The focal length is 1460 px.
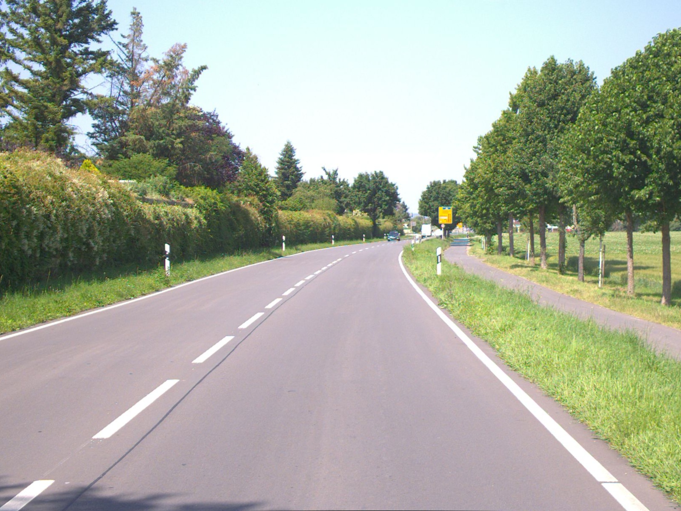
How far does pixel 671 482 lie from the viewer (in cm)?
857

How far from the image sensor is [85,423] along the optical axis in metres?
11.5

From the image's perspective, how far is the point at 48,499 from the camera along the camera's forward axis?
822cm

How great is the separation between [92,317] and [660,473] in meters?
18.3

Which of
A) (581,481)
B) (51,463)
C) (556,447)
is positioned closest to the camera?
(581,481)

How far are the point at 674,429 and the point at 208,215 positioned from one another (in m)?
49.8

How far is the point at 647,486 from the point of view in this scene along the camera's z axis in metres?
8.73

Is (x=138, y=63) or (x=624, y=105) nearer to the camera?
(x=624, y=105)

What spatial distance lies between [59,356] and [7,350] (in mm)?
1425

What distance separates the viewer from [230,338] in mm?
20151

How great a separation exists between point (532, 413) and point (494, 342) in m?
7.45

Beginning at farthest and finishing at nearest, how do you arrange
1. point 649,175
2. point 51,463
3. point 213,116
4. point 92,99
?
point 213,116 > point 92,99 > point 649,175 > point 51,463

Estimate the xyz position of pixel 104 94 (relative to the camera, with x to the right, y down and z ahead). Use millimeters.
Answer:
(-11297, -7627, 69945)

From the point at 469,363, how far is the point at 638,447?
6.88 metres

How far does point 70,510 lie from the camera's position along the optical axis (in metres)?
7.90

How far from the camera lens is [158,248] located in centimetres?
4828

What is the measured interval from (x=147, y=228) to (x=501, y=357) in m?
31.0

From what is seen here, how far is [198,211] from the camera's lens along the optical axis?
5747 cm

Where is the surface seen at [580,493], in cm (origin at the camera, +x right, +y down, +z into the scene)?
(141, 138, 851)

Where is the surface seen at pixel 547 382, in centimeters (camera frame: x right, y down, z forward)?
(205, 125, 1444)

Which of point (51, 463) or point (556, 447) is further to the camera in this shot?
point (556, 447)

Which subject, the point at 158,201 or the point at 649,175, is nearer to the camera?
the point at 649,175

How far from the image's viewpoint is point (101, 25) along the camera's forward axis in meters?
70.9
